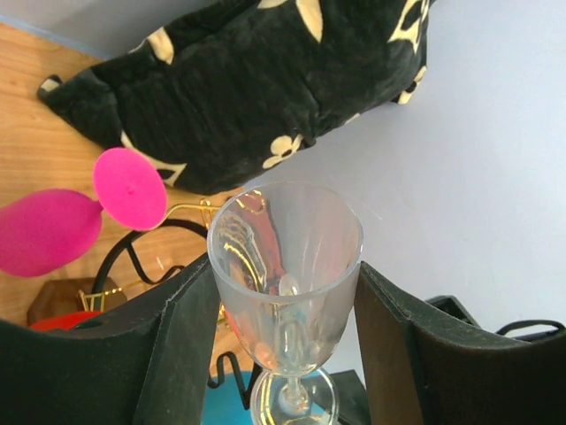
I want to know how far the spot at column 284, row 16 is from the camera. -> Maybe 51cm.
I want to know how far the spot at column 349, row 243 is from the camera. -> Maybe 14cm.
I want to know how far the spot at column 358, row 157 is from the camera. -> Maybe 91cm.
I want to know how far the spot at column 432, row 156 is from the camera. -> Maybe 84cm.
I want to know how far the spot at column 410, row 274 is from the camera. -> Maybe 90cm.
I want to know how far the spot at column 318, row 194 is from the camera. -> Maybe 14cm.
